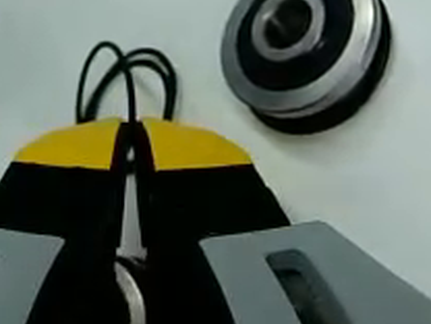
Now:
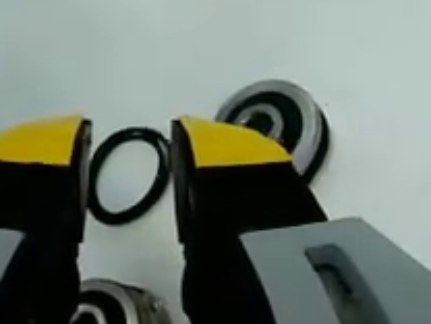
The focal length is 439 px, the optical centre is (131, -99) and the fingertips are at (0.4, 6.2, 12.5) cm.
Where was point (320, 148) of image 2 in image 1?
[381, 46]
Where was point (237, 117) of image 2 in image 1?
[259, 9]
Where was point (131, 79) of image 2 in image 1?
[137, 14]
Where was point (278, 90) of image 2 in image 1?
out of view
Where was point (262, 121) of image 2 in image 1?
[294, 12]
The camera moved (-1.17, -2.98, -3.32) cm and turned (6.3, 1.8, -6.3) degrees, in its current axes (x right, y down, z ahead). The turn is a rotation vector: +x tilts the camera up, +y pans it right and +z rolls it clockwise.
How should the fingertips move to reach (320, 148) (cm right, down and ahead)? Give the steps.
Same point in image 1: (381, 46)
Lens distortion: too large to triangulate
Depth by eye: about 12.3 cm
Right of the camera: about 6.5 cm
Down from the camera: about 8.4 cm
Offset = (right, down, depth) - fingertips = (6.5, 8.4, 12.3) - (0.4, 6.2, 12.5) = (6.1, 2.2, -0.2) cm
Is that point where the fingertips would close? no
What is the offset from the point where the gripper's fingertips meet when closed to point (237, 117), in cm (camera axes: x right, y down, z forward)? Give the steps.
Same point in image 1: (259, 9)
Lens distortion: too large to triangulate
Depth by eye: about 14.0 cm
Right of the camera: about 3.8 cm
Down from the camera: about 7.7 cm
Offset = (right, down, depth) - fingertips = (3.8, 7.7, 14.0) - (0.4, 6.2, 12.5) = (3.4, 1.5, 1.5) cm
Is that point where the fingertips would close? maybe
